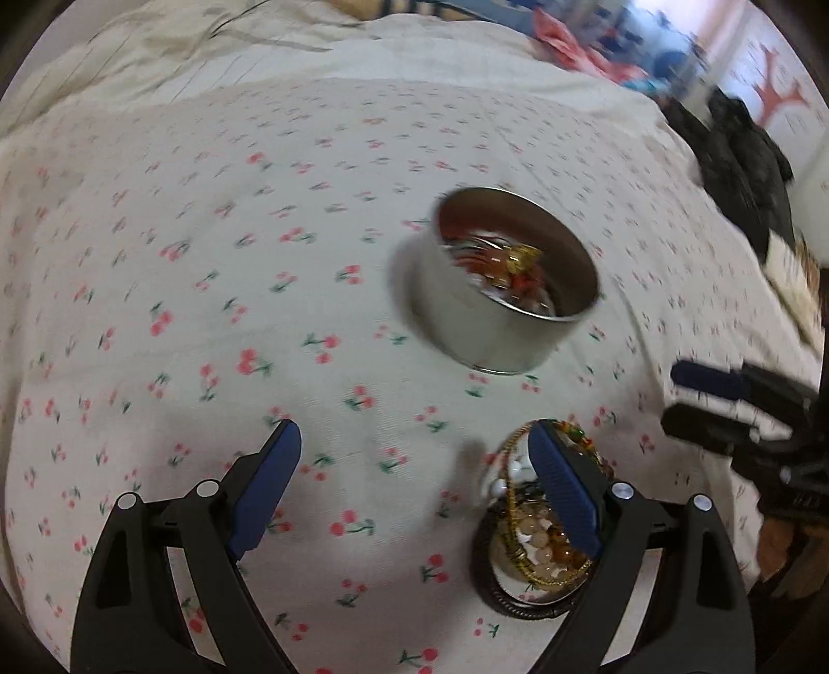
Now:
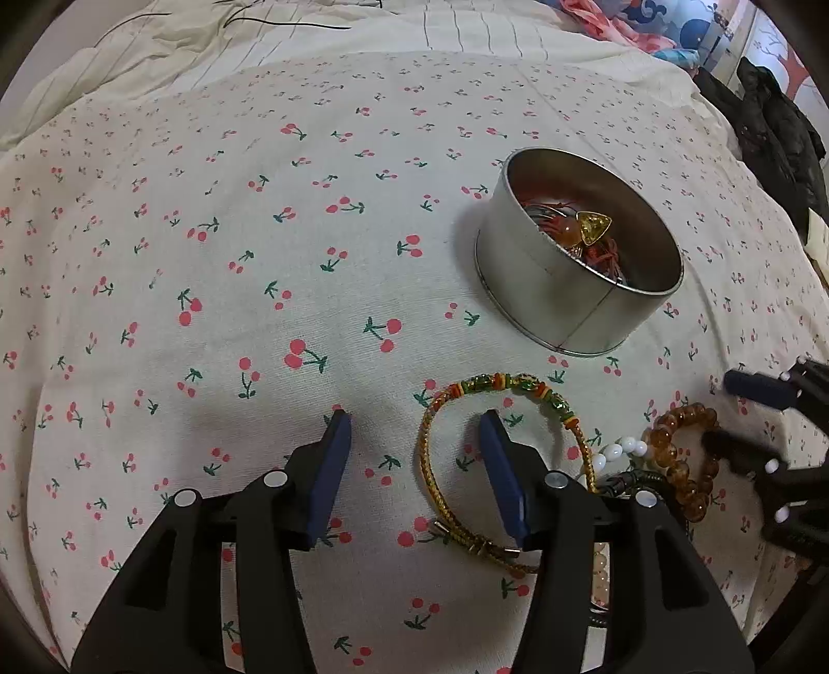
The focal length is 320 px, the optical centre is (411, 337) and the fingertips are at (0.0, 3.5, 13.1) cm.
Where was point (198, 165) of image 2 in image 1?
[173, 184]
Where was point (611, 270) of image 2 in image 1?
[537, 296]
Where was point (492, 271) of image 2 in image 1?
[422, 298]
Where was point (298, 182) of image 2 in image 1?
[260, 210]
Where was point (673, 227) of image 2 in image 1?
[608, 256]
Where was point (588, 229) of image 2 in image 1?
[516, 259]
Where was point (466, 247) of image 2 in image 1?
[400, 276]
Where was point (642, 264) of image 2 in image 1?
[567, 291]
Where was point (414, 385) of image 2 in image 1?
[346, 392]
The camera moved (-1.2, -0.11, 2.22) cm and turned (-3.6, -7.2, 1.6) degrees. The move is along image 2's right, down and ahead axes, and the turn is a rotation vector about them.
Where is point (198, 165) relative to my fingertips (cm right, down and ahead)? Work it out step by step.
Same point in image 1: (173, 184)
Lens distortion: too large to triangulate
Depth: about 15.7 cm
Right of the camera: about -14.5 cm
Down from the camera: about -11.7 cm
From the fingertips = (right, down, depth) - fingertips = (-14.5, -11.7, 15.7) - (0.0, 3.5, 13.1) = (-14.5, -15.2, 2.6) cm
If I closed now, would that point be between the fingertips? no
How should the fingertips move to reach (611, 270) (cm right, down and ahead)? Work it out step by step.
Same point in image 1: (537, 296)
Lens distortion: too large to triangulate
Depth: about 14.1 cm
Right of the camera: about 10.5 cm
Down from the camera: about -3.5 cm
From the fingertips = (right, down, depth) - fingertips = (10.5, -3.5, 14.1) - (0.0, 3.5, 13.1) = (10.5, -7.0, 1.0) cm
If I closed now, would that point be between the fingertips? no
